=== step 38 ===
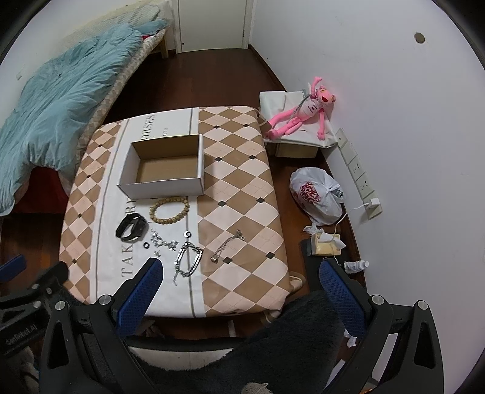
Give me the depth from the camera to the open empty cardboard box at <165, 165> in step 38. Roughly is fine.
43 centimetres
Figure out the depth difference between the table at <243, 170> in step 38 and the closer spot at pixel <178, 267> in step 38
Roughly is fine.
10 centimetres
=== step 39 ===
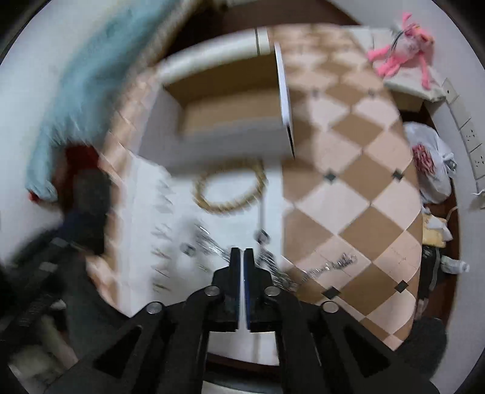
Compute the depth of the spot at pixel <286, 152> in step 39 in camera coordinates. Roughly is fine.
19 centimetres
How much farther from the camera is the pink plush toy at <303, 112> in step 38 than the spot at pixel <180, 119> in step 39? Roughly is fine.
58 centimetres
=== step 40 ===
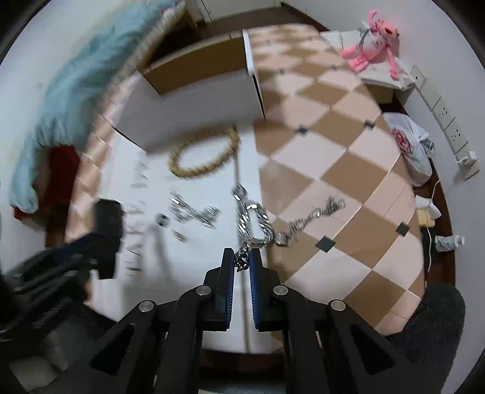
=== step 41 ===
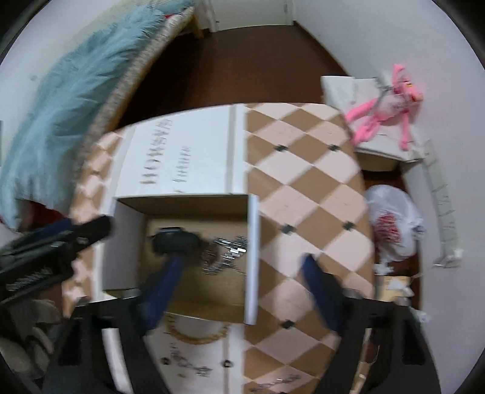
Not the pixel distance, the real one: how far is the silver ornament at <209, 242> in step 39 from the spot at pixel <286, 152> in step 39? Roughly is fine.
13 centimetres
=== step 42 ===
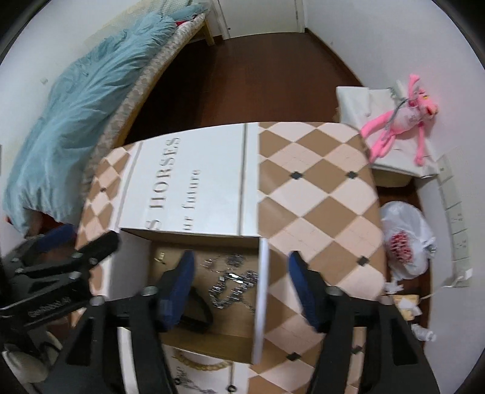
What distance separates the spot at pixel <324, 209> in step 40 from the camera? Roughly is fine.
16 centimetres
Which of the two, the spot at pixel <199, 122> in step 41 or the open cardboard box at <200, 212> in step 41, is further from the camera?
the spot at pixel <199, 122> in step 41
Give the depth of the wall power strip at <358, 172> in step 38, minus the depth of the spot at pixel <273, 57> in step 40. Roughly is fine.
47 centimetres
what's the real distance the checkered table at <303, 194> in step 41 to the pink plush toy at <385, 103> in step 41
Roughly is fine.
62 centimetres
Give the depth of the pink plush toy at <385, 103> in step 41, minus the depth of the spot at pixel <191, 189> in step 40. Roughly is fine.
25 centimetres
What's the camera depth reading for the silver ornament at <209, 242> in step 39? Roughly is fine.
21 centimetres
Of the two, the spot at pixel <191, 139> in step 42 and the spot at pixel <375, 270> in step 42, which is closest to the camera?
the spot at pixel <375, 270> in step 42
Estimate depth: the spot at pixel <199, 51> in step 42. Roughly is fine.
148 centimetres
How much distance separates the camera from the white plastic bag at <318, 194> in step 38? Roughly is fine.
73 centimetres
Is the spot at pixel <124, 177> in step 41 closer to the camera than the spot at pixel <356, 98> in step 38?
yes
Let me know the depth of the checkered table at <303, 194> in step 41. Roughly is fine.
24 centimetres
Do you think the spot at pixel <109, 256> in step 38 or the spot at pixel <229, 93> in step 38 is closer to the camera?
the spot at pixel <109, 256> in step 38
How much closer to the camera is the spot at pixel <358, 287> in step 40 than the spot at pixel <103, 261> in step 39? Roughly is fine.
14 centimetres
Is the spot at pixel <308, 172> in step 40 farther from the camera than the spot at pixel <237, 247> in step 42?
no
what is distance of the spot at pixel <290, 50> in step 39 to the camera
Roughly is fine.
22 centimetres
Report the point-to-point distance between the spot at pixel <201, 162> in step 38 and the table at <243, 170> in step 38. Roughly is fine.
12 centimetres
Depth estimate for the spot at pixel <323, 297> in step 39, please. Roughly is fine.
16 centimetres
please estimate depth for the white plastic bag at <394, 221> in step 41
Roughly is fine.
44 centimetres
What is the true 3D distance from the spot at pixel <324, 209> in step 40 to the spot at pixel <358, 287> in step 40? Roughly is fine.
8 centimetres
